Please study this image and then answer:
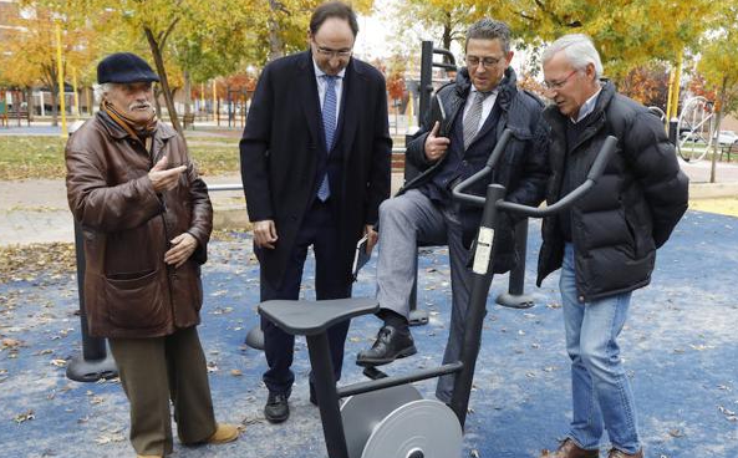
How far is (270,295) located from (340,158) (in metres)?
0.77

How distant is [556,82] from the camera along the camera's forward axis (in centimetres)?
256

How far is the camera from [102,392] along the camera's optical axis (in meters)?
3.83

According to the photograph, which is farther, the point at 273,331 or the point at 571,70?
the point at 273,331

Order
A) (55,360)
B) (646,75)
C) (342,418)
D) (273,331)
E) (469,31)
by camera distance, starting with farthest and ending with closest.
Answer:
(646,75) → (55,360) → (273,331) → (469,31) → (342,418)

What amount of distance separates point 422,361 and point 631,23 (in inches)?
256

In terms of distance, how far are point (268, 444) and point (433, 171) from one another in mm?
1561

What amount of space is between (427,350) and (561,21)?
7.01 meters

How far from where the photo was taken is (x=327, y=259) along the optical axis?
3.33 meters

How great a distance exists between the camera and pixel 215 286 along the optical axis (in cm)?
599

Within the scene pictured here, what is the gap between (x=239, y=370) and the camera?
418 centimetres

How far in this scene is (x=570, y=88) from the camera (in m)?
2.55

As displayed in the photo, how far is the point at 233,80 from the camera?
5245 cm

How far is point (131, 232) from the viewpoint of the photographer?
8.92 ft

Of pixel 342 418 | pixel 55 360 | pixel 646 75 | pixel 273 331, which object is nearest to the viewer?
pixel 342 418

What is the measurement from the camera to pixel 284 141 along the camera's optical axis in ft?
10.3

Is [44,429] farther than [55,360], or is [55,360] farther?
[55,360]

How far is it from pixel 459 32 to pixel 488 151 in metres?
21.7

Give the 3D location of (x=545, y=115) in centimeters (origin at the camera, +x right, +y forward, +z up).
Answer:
(74, 279, 48)

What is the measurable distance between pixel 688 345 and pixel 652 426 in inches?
56.4

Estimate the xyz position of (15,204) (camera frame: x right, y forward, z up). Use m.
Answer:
(-5.13, 9.67, 0.35)

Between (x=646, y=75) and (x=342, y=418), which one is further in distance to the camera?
(x=646, y=75)

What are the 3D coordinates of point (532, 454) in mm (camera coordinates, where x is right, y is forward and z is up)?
(789, 3205, -1093)
